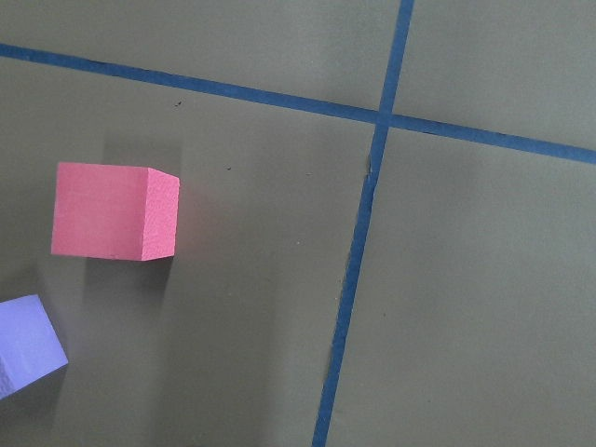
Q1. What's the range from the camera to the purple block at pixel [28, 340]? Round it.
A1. It's about 12 inches away.

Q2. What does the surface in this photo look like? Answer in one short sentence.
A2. It is a flat grey surface with dark blue lines crossing it.

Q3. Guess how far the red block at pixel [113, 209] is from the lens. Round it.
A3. Somewhere near 11 inches.

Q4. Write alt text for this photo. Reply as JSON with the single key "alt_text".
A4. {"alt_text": "A pink block and a partly visible bluish-purple block on a grey surface marked with crossing blue lines."}

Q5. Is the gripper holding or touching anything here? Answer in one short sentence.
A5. No gripper is visible in the photo, and nothing is seen being held.

